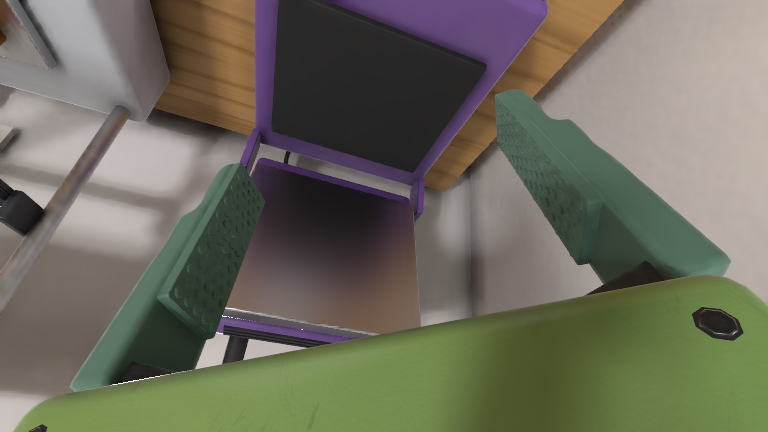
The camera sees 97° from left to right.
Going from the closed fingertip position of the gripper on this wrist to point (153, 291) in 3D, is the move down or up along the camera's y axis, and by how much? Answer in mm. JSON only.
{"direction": "down", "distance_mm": 46}

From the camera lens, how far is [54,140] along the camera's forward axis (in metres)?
0.413

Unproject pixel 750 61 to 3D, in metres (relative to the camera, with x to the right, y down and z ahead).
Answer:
(0.250, -0.105, 0.234)

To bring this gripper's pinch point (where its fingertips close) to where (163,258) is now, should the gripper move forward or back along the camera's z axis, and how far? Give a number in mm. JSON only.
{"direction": "back", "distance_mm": 42}

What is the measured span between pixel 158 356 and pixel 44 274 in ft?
1.302

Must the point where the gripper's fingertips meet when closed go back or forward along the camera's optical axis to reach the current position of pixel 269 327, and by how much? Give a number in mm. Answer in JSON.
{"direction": "forward", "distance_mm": 98}

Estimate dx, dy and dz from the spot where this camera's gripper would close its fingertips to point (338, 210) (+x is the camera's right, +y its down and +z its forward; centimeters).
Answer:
(-3.7, 2.1, 18.0)

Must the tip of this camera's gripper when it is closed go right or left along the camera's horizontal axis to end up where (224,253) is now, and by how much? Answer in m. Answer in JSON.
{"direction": "left", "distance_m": 0.049}

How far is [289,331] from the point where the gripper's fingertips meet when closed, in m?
0.161

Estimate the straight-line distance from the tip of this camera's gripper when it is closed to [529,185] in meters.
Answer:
0.064

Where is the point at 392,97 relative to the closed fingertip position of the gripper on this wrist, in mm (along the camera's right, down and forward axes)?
(13, -77, 155)

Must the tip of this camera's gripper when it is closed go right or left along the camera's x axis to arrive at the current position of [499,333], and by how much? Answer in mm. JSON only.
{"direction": "right", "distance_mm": 21}

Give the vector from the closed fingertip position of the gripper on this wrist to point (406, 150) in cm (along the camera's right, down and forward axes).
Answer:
(3.0, -4.2, 21.3)

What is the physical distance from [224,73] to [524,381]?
17.53 inches

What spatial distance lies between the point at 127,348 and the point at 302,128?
29.3 centimetres

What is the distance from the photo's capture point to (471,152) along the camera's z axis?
1.524ft

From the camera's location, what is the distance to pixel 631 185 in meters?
0.076

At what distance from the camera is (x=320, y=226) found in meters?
0.303

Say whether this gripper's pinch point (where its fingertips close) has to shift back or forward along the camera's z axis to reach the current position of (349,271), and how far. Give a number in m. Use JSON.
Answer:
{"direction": "forward", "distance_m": 0.137}

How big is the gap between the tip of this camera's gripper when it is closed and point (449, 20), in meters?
0.159
